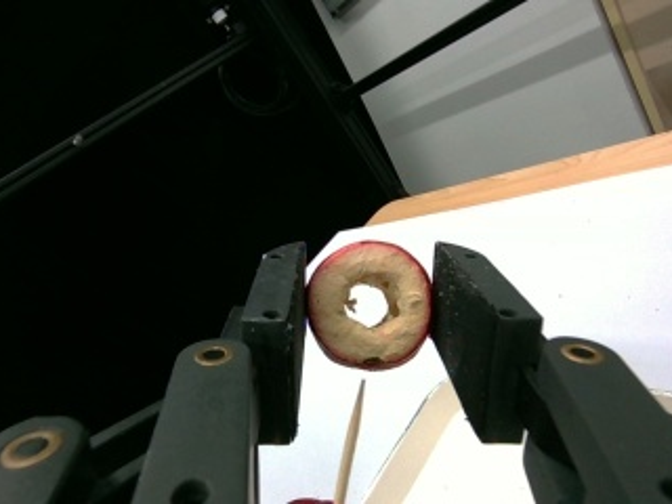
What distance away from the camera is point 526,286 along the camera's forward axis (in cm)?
31.3

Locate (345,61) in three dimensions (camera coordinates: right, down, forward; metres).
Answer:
(0.034, -0.670, 1.607)

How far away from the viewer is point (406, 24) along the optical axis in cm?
143.0

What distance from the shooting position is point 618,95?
128.5 cm

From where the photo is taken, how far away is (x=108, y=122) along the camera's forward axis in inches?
40.93

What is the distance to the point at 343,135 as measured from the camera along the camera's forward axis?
4.435ft

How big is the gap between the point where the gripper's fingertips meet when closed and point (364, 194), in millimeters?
1373

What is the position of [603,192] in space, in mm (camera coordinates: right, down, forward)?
(204, -46, 349)

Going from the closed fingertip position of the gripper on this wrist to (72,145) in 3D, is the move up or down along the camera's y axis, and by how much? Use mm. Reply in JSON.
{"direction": "up", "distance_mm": 240}

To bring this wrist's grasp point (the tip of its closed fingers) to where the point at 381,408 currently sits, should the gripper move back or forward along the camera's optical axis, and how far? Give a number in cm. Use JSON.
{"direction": "forward", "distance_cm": 18.9}

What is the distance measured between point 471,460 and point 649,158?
303mm

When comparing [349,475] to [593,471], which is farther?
[349,475]

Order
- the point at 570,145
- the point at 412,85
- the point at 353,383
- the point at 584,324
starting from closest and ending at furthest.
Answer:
the point at 584,324 < the point at 353,383 < the point at 570,145 < the point at 412,85

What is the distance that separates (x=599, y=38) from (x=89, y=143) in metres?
1.331

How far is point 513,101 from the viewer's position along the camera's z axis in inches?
57.11

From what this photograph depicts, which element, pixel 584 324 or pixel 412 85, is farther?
pixel 412 85

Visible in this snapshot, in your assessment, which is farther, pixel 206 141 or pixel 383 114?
pixel 383 114

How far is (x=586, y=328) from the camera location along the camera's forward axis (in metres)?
0.254

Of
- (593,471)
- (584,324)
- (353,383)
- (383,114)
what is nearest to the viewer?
(593,471)

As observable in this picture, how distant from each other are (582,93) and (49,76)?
1394 millimetres

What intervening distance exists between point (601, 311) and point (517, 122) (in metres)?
1.377

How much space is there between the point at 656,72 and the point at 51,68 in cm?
155.5

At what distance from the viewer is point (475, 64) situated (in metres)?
1.454

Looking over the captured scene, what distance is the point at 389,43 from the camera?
58.76 inches

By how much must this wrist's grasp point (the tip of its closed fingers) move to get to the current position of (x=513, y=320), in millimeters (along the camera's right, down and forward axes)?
(19, 4, -45)

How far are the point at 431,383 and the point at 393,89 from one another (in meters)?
1.535

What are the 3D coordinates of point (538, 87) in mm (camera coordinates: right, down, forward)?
(616, -501, 1387)
